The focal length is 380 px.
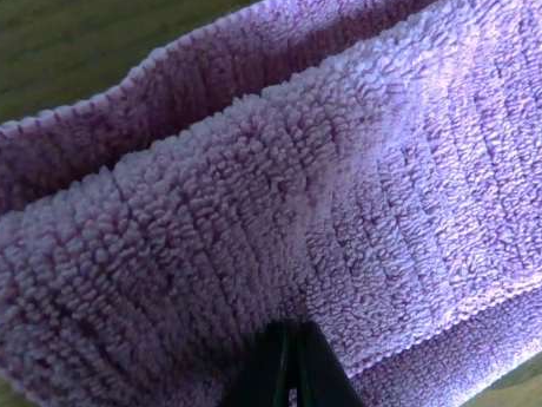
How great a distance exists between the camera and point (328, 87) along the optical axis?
0.08m

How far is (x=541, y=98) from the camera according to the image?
3.65 inches

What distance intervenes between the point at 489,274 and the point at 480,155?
0.03m

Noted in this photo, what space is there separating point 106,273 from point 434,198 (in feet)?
0.24

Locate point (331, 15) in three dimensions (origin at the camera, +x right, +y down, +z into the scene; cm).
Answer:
(1.4, -4.2, 8.5)

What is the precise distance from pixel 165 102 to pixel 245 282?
0.04 metres

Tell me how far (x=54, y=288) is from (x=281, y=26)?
6.8cm

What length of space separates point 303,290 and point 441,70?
0.193ft

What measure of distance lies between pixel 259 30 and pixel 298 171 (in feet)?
0.10

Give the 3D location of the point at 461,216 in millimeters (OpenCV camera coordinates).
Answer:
(47, 3, 92)

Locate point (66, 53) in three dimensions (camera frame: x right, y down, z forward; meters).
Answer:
(-0.045, -0.033, 0.086)

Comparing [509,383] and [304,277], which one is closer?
[304,277]

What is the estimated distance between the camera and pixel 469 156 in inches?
3.55

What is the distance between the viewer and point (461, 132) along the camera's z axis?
0.09m

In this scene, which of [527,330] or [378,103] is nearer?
[378,103]

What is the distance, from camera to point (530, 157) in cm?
9.4

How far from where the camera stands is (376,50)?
80 millimetres

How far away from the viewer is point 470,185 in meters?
0.09

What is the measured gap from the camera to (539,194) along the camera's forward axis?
0.10 m

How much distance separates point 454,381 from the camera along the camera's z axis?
0.10 meters
